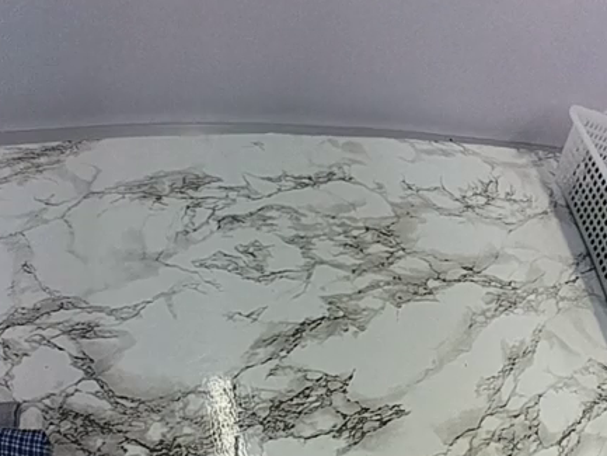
1. How far is pixel <422, 338> from me, looking through this camera? Use meters.
0.409m
2. Depth of pixel <344, 31> from the viewer? Use meters.
0.461m
3. Distance from camera to pixel <527, 310> minus distance to pixel <310, 432>: what is it? Use meters.
0.124m
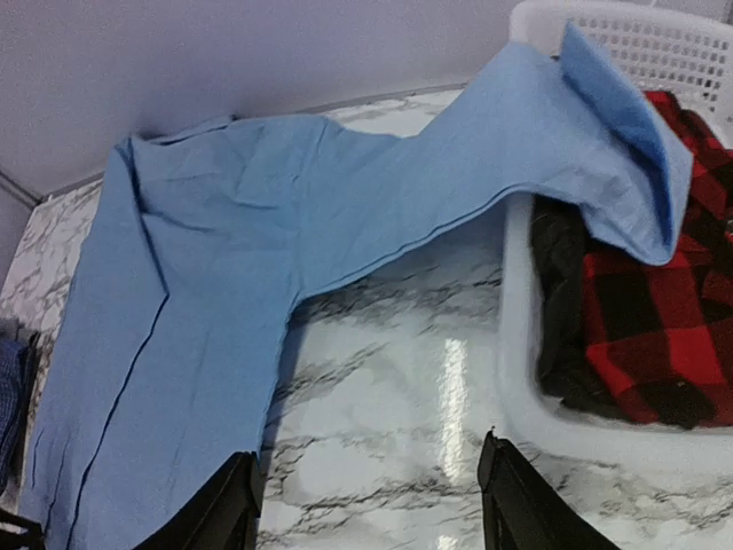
4. How far is pixel <651, 53> from me, looking through this camera? Use meters.
0.248m
5. Depth of pixel <493, 70> from the viewer? Use meters.
0.227m
6. Distance from camera to pixel <47, 279> minus distance to pixel <653, 237>: what is it? Use meters.
0.312m
